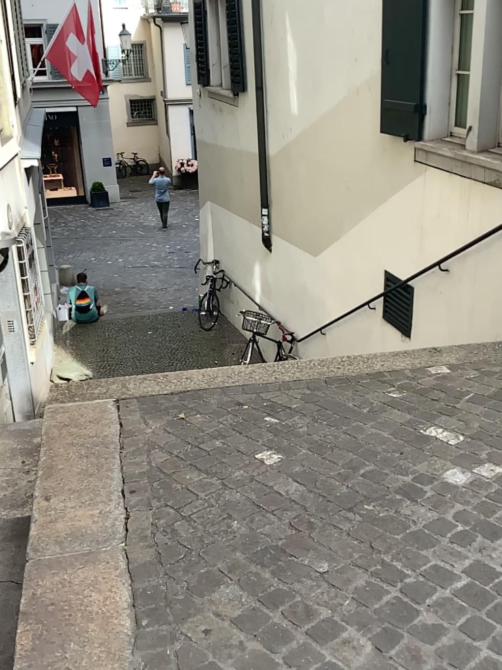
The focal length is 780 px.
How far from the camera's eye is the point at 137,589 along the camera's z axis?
243 cm

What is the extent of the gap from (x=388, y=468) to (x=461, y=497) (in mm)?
337

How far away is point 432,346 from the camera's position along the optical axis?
14.8ft

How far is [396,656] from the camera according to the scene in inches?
81.9

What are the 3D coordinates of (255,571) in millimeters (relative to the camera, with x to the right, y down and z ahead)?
(16, 745, 2467)

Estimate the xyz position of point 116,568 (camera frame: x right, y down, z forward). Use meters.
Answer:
(-0.43, 0.75, 2.54)

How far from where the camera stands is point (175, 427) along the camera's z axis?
354 cm

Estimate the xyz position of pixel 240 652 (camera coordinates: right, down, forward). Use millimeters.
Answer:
(-26, 863, 2131)

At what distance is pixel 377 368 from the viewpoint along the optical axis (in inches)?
160

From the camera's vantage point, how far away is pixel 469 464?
3.05 metres

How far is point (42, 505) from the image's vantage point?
9.76 feet

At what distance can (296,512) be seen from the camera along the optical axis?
2.79 meters

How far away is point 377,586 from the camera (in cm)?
236

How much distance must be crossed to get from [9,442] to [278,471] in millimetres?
2472
